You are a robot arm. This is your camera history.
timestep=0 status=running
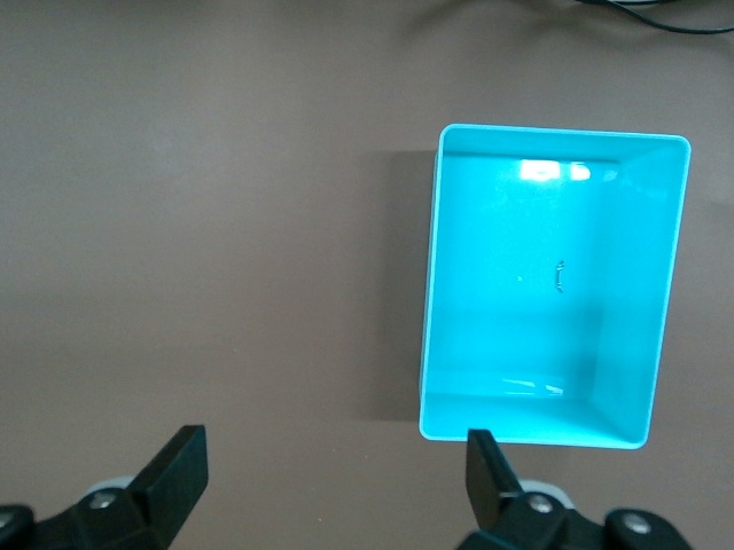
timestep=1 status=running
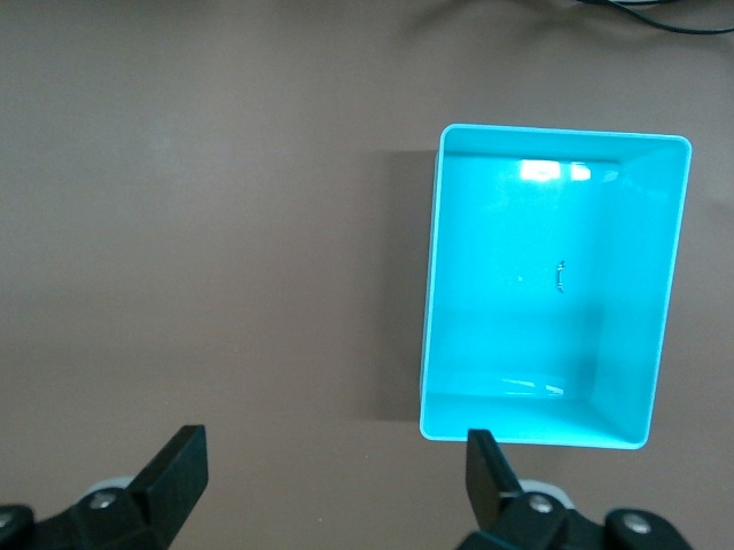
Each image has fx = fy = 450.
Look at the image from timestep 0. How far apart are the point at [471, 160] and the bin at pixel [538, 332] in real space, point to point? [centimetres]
About 22.5 centimetres
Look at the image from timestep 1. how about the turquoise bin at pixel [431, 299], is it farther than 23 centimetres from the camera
Yep
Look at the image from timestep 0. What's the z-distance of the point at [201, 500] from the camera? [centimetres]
About 58.3 centimetres
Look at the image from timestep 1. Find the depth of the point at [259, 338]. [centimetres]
About 55.2 centimetres
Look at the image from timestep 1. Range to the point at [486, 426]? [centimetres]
About 47.9 centimetres
